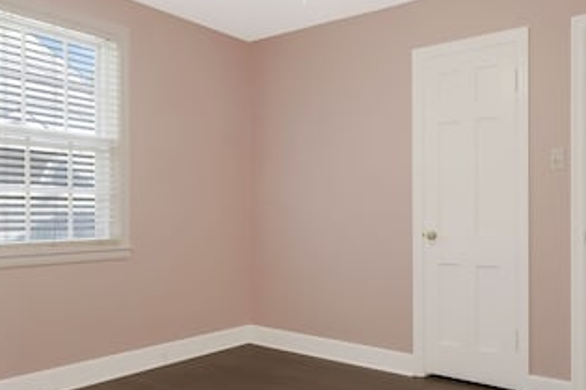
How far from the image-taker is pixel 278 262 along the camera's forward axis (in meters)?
4.67

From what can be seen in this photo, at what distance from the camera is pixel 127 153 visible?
3960 millimetres

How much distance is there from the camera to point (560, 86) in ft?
10.4

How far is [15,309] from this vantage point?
337 cm

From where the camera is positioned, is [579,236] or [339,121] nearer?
[579,236]

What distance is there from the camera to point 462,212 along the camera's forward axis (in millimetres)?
3597

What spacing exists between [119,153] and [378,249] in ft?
6.45

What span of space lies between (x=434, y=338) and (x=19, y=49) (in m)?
3.23

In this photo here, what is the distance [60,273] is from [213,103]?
1.81 m

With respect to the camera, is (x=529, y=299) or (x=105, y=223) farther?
(x=105, y=223)

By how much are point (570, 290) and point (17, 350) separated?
3299 millimetres

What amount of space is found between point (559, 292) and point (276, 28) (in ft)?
9.69

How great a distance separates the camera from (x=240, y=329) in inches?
187

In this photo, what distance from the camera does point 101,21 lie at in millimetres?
3830

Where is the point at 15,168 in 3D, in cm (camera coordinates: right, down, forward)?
(-164, -15, 342)

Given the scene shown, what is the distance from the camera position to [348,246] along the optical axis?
4.21 meters

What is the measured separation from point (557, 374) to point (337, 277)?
1729 mm

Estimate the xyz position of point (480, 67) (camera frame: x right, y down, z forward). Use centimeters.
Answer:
(124, -83, 353)

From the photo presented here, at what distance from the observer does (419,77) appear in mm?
3807

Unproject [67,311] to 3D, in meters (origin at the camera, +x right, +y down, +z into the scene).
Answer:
(-1.44, 0.76, 3.63)

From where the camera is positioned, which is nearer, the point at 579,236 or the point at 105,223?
the point at 579,236
